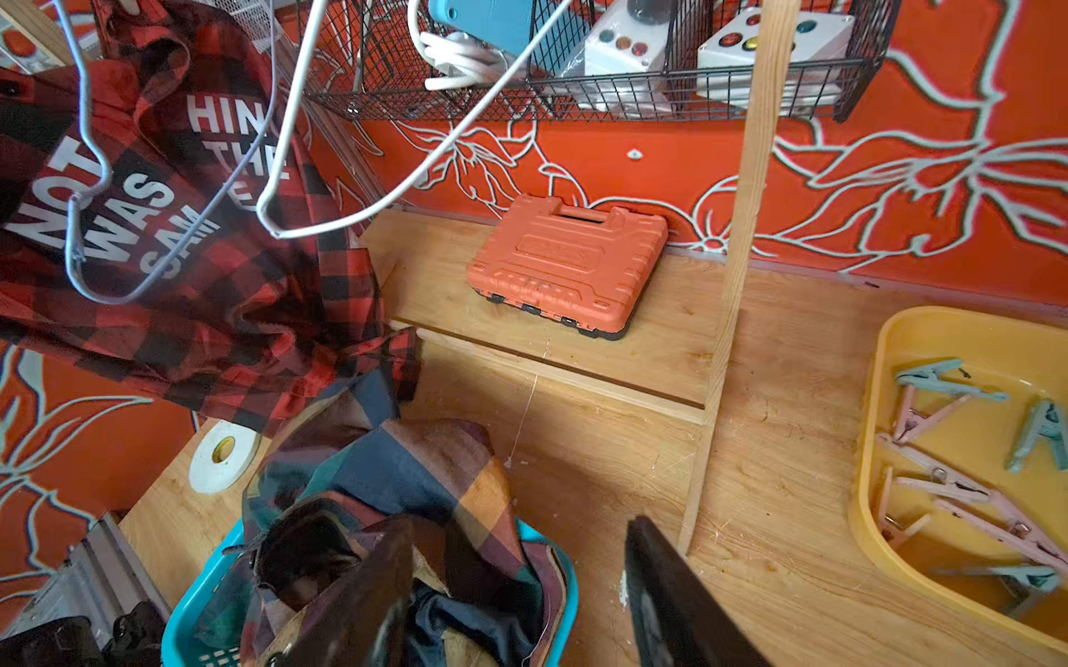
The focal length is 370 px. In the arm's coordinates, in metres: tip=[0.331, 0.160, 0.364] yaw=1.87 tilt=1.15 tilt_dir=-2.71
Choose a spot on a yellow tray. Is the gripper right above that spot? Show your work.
Yellow tray: pixel (958, 545)
Where the gripper would land: (622, 615)
Error right in the image ≈ 0.282 m
Error up in the image ≈ 0.044 m
Image right, in the arm's axes = (cos(yaw), sin(yaw)) = (cos(1.87), sin(1.87)) = (-0.295, 0.956)
Image up, in the arm's axes = (-sin(yaw), cos(yaw)) = (-0.956, -0.295)
Move = error right × image right + error up × image up = 0.282 × (-0.295, 0.956) + 0.044 × (-0.956, -0.295) = (-0.125, 0.257) m
Goal = tip + move = (0.331, 0.160) + (-0.125, 0.257) = (0.206, 0.417) m
Length of the move = √((-0.125)² + 0.257²) = 0.286 m
Lined up (within 0.02 m)? 0.286 ≥ 0.02, so no
